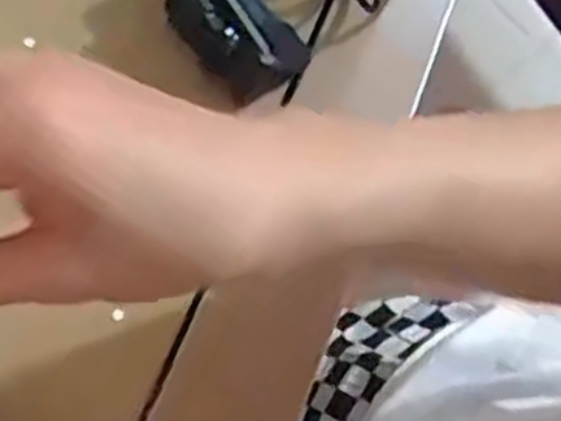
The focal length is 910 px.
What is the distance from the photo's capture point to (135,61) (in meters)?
0.413

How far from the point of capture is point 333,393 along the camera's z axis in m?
0.576

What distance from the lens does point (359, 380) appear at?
0.572m

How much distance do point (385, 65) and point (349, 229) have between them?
21.57 inches

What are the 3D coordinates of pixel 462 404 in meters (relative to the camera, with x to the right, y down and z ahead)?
(0.096, 0.104, 0.500)

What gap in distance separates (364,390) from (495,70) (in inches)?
28.95

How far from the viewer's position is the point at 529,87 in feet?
3.960

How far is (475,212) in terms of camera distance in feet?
0.937

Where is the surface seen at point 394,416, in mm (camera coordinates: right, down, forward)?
(63, 116, 522)

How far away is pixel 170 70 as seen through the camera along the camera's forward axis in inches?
16.22

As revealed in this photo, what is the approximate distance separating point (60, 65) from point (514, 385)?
0.336 meters

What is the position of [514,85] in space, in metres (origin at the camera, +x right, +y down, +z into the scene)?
(0.300, -0.163, 1.211)

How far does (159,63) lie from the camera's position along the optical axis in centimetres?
41.2

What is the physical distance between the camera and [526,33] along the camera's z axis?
1.167 m

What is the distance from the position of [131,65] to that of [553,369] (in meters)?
0.267

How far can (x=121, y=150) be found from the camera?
0.225 m
